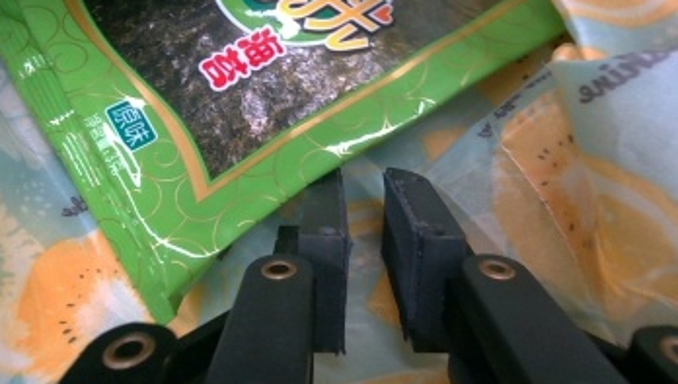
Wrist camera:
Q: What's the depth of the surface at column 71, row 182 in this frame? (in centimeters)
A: 11.7
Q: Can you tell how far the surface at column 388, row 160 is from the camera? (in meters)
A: 0.111
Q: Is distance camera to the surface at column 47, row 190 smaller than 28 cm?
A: Yep.
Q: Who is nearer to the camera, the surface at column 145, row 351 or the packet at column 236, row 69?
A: surface at column 145, row 351
